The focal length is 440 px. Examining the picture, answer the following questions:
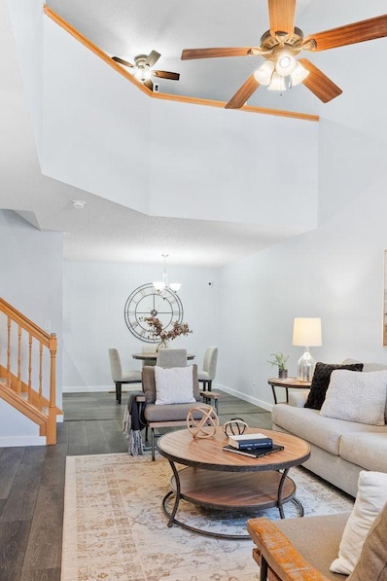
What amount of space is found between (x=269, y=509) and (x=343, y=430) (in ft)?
2.86

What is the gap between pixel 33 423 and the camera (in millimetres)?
4482

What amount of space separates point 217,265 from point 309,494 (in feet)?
19.9

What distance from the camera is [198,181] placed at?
512cm

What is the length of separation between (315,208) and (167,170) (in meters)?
1.93

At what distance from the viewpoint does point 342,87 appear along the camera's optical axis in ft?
17.3

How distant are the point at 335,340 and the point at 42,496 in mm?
3539

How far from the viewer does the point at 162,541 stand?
244 cm

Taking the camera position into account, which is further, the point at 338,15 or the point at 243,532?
the point at 338,15

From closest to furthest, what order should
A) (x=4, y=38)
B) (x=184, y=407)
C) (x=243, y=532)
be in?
(x=4, y=38) → (x=243, y=532) → (x=184, y=407)

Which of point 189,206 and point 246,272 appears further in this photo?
point 246,272

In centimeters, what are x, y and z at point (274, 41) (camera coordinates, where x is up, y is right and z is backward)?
(152, 50, -289)

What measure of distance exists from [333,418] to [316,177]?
3169mm

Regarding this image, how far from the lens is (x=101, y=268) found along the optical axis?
8.50 m

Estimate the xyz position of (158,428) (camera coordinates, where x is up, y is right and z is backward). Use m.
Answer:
(-1.53, -0.39, -4.64)

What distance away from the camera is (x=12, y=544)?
7.83ft

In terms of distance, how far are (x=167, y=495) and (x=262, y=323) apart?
438cm

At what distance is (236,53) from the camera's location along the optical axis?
307 cm

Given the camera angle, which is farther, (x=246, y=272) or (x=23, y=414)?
(x=246, y=272)

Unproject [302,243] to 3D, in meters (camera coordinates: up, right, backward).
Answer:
(0.59, 1.45, -5.93)

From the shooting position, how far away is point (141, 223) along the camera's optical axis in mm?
5329

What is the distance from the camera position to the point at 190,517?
279 centimetres

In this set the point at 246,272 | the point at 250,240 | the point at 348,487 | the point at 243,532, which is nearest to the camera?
the point at 243,532
